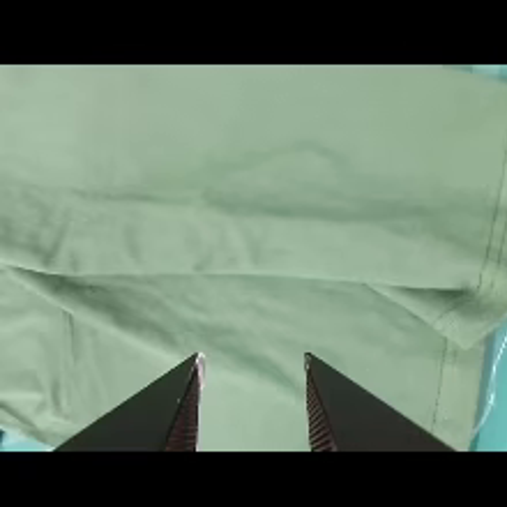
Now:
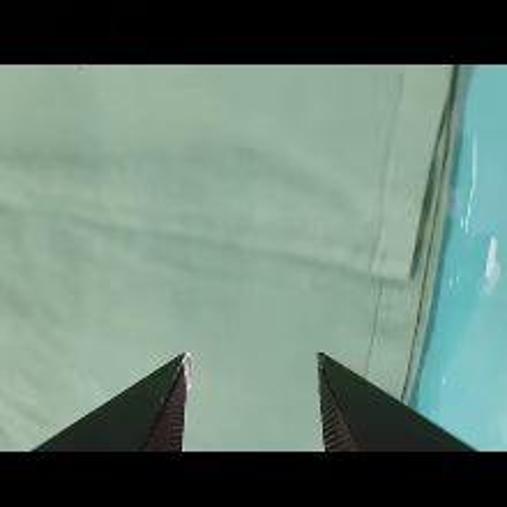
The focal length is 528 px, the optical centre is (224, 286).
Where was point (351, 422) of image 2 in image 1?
on the gripper
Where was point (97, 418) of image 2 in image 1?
on the gripper
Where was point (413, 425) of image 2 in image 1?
on the gripper
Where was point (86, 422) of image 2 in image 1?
on the gripper
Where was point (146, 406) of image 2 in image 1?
on the gripper
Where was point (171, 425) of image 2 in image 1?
on the gripper
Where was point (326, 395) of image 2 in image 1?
on the gripper
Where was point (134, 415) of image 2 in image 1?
on the gripper
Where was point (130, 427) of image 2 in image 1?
on the gripper
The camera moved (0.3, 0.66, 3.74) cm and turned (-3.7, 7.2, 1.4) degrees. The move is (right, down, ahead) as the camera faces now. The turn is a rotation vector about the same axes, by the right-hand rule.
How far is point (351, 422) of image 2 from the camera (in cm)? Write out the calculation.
In image 1: it moves with the camera, so can't triangulate
Depth by eye: about 12.7 cm
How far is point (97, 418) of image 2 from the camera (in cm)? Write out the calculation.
In image 1: it moves with the camera, so can't triangulate
Depth by eye: about 12.1 cm
